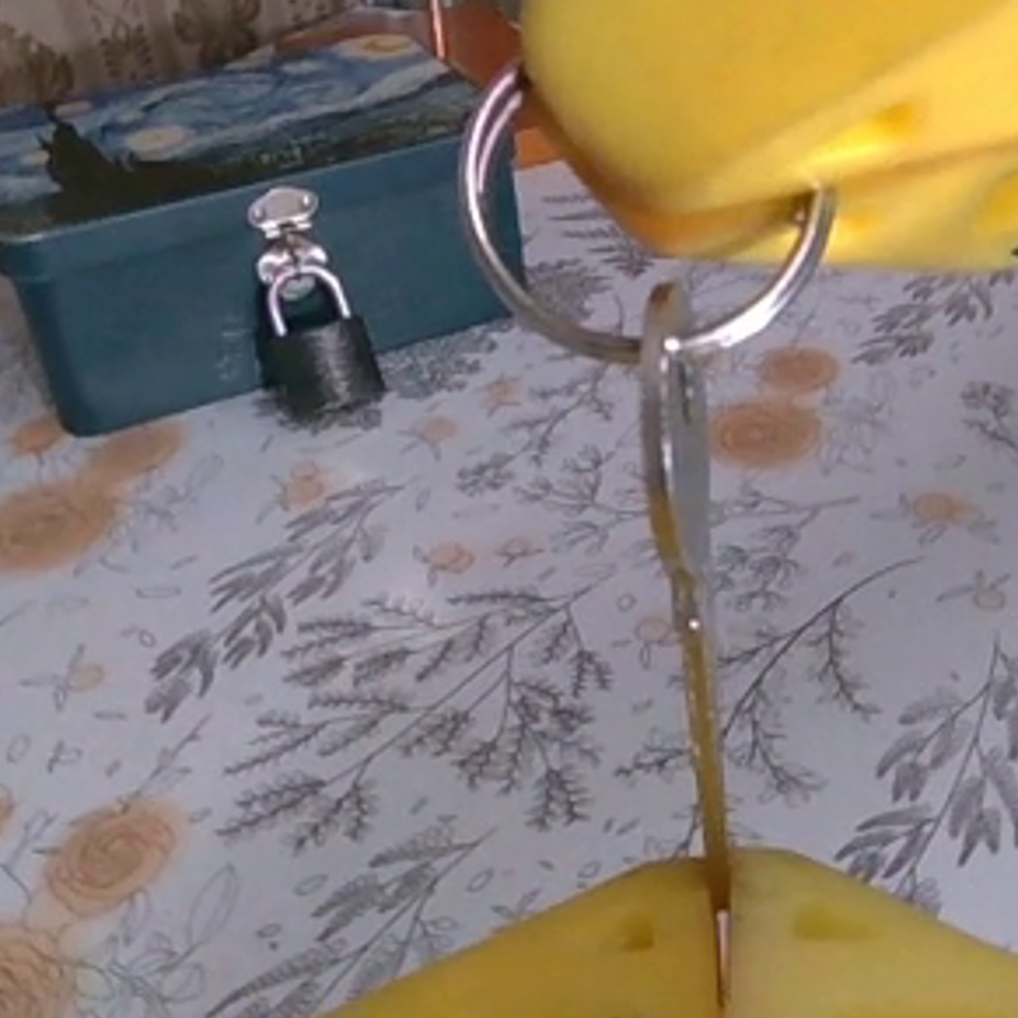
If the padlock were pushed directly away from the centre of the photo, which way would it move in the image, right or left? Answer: Left.
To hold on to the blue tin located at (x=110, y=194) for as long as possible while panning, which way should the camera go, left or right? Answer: Left.
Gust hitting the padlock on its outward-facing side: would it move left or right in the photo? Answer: Right.
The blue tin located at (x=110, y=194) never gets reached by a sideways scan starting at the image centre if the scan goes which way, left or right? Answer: Right.
